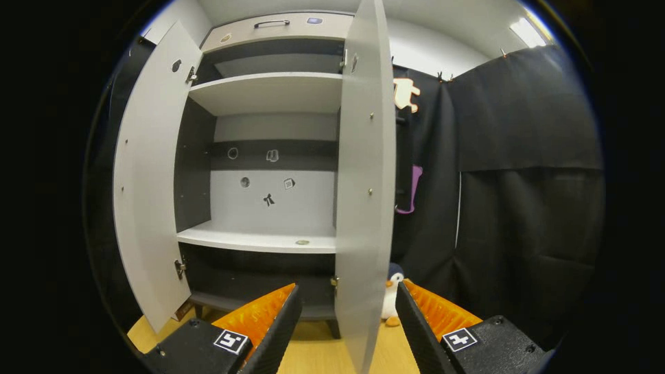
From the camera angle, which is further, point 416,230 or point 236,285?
point 416,230

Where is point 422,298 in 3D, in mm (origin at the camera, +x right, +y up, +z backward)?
(58, -80, -106)

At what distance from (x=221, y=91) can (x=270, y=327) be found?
63.8 cm

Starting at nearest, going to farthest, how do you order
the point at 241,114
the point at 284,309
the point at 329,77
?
the point at 284,309
the point at 329,77
the point at 241,114

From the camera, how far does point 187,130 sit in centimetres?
50.8

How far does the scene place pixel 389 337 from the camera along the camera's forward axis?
1.321 feet

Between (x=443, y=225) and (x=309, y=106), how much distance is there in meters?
0.93

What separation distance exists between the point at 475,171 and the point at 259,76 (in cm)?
105.9

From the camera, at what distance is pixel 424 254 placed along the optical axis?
39.06 inches

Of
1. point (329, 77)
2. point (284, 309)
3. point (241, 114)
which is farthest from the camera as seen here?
point (241, 114)

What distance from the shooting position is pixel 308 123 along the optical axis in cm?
76.2

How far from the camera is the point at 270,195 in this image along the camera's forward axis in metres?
0.76

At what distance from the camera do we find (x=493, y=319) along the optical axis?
5.6 cm

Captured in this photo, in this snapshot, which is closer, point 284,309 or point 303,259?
point 284,309

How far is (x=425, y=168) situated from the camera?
0.99 meters

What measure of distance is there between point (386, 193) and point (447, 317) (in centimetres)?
13.7

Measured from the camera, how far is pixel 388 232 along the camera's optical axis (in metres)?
0.19

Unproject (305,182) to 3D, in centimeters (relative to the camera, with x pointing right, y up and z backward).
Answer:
(-9.9, 2.2, -77.4)

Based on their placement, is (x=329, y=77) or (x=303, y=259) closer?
(x=329, y=77)

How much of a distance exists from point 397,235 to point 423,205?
22.2cm

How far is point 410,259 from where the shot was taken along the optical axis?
0.99m

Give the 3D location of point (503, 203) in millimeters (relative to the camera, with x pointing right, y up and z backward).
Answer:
(797, -48, -712)

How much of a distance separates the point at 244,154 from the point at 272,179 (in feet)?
0.54
